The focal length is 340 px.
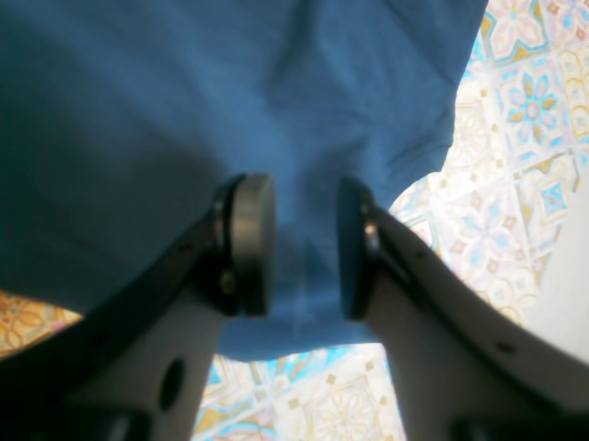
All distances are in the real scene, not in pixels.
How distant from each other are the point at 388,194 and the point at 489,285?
0.483 ft

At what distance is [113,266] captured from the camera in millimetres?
189

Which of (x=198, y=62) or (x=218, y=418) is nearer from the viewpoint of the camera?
(x=198, y=62)

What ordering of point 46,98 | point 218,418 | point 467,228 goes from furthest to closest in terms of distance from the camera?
point 467,228, point 218,418, point 46,98

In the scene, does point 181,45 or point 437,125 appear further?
point 437,125

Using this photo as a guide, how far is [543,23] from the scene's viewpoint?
33.0 centimetres

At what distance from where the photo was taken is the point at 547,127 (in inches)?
13.02

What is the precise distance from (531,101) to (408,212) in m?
0.18

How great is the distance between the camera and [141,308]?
0.213 feet

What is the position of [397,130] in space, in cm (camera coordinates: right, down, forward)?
(7.6, -6.7, 24.6)

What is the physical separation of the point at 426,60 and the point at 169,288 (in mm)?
261

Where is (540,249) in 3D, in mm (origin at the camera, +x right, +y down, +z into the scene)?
(244, 29, 328)

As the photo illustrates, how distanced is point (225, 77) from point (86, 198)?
0.346ft

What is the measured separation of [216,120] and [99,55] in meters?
0.07

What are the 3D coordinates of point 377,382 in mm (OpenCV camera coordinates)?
(68, 133, 274)

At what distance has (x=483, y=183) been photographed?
1.006 ft

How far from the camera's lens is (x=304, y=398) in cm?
25.6

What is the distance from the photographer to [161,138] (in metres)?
0.19

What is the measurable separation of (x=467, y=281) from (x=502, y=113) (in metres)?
0.16

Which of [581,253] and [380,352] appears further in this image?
[581,253]

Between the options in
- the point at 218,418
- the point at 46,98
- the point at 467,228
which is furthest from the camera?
the point at 467,228

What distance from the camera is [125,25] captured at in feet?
0.61

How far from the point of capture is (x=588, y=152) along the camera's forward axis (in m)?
0.35
